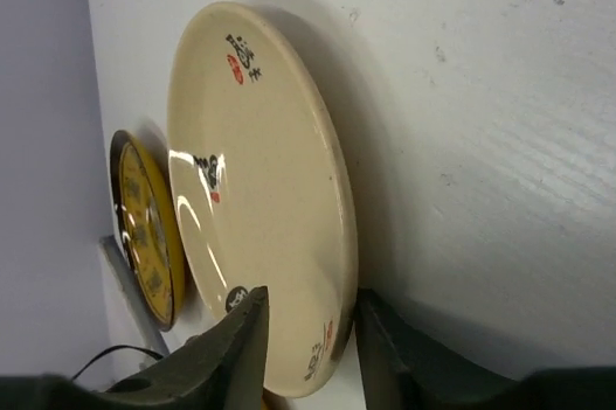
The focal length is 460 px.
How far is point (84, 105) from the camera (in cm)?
48.9
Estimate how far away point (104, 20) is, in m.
0.347
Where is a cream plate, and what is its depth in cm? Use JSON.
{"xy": [263, 203], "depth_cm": 19.0}
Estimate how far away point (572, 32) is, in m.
0.085
